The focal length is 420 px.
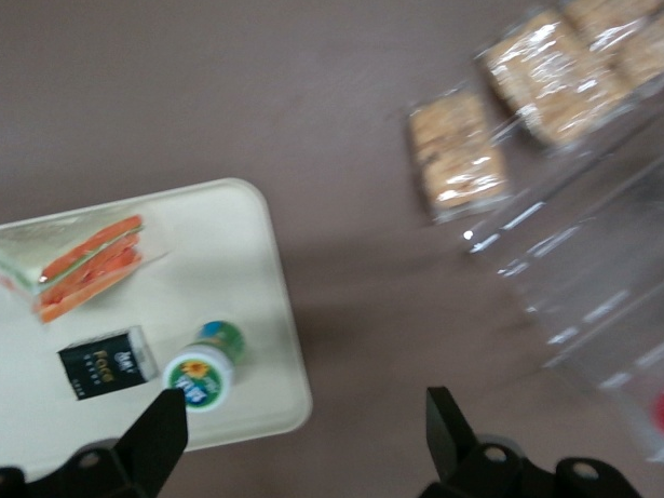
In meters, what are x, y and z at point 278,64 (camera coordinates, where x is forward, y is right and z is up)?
(0.381, -0.049, 0.169)

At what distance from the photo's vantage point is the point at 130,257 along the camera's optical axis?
1.282 ft

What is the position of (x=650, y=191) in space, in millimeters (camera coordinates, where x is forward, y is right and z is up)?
(406, 317, 57)

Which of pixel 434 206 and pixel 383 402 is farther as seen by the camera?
pixel 383 402

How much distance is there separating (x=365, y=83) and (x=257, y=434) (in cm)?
37.3

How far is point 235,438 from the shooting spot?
1.456ft

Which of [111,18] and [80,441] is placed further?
[80,441]

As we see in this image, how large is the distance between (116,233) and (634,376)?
0.545m

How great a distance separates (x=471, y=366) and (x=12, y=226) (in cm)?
47.6

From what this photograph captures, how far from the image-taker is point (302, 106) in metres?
0.388

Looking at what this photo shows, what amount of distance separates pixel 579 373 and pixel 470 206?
9.53 inches

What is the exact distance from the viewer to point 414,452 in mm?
453

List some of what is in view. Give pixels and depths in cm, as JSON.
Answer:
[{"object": "tray", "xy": [245, 270], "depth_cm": 41.3}]

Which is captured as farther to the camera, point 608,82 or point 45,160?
point 45,160

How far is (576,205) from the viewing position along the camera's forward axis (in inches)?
16.04

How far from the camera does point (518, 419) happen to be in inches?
17.65

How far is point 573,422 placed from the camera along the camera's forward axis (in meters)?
0.450

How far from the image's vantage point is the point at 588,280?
422 millimetres
